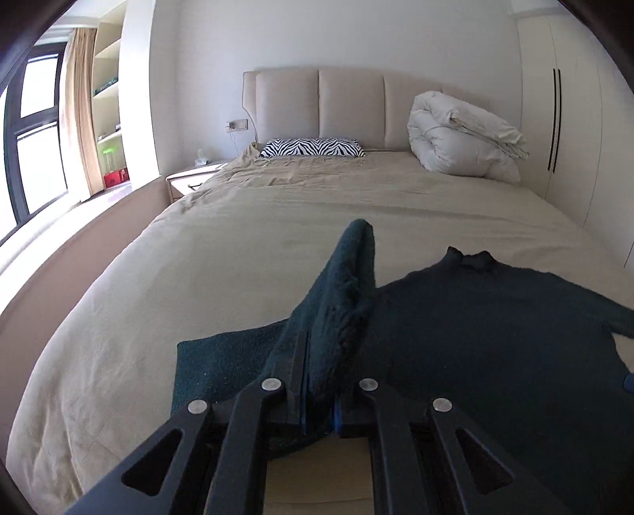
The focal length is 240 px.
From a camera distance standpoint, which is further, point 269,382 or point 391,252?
point 391,252

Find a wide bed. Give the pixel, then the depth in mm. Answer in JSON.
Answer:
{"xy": [246, 222], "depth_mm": 492}

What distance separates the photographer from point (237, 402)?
0.067 meters

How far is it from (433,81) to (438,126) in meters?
0.693

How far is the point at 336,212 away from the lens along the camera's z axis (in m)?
0.537

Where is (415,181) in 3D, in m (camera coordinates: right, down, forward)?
(0.378, -0.347, 0.836)

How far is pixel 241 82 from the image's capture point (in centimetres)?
128.6

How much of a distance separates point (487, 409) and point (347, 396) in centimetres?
19.2

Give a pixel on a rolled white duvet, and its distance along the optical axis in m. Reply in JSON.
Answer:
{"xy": [459, 134], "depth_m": 0.883}

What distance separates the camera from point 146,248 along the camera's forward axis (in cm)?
40.9

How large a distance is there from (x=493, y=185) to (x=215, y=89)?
190.8cm

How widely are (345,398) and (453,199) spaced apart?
0.784 meters

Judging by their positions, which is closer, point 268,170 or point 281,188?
point 281,188

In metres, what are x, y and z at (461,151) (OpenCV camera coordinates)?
(0.688, -0.574, 0.905)

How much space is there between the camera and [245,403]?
0.067m

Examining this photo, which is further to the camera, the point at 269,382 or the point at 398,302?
the point at 398,302

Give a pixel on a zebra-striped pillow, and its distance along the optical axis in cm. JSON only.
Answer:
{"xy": [313, 147], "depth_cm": 125.0}

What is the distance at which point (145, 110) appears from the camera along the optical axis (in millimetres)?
1060

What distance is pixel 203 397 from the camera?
17.1 cm

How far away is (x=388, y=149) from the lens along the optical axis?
144.2 centimetres

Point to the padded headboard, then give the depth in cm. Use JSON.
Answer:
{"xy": [320, 107], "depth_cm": 131.2}
